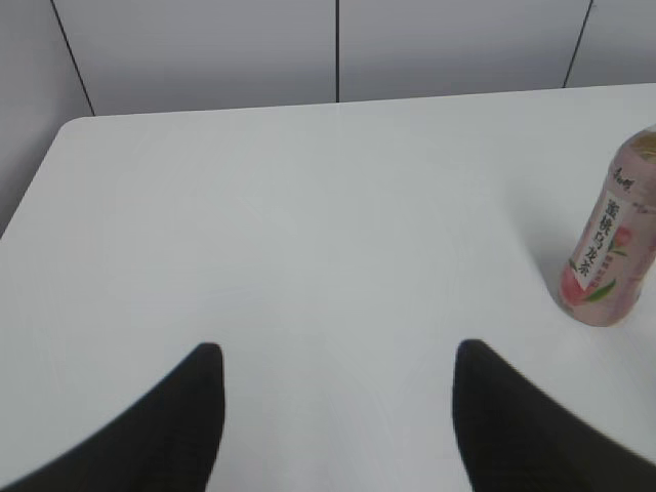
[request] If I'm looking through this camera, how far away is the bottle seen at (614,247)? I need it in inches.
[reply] I'd say 14 in.
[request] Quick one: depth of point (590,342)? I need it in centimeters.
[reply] It's roughly 40 cm from the lens.
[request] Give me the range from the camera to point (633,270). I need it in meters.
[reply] 0.37 m, roughly.
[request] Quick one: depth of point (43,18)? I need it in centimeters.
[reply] I'd say 61 cm.
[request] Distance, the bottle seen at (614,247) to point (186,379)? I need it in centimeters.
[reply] Close to 35 cm.
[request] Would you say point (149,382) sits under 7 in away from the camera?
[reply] no
